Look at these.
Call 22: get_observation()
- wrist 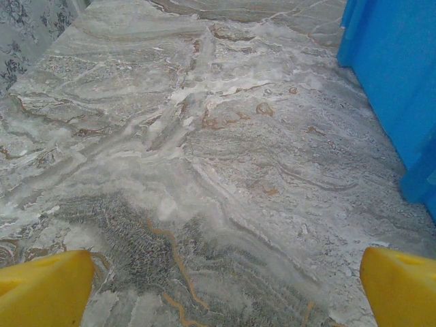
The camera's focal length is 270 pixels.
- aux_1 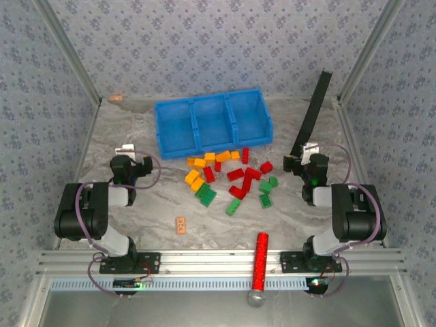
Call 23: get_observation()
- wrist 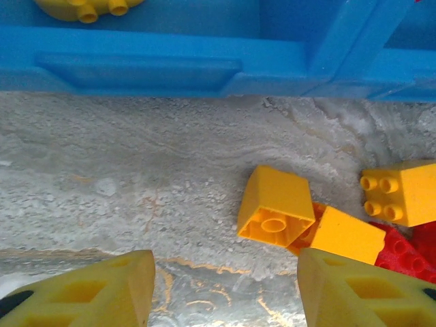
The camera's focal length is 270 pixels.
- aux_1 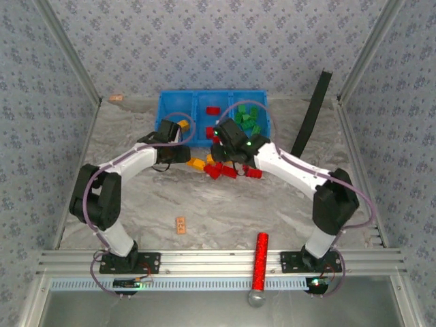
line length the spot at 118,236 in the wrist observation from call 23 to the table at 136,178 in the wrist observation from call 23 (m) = 0.034
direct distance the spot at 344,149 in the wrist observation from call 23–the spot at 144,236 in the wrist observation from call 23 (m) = 0.135
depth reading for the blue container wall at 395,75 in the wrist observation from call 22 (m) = 0.170
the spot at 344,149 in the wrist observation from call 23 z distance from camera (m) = 0.173
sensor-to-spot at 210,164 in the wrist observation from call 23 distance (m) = 0.158
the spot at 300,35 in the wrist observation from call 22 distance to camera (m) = 0.276
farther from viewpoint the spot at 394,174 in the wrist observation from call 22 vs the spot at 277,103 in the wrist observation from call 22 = spot at 277,103 in the wrist observation from call 22
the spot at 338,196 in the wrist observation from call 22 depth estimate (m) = 0.165
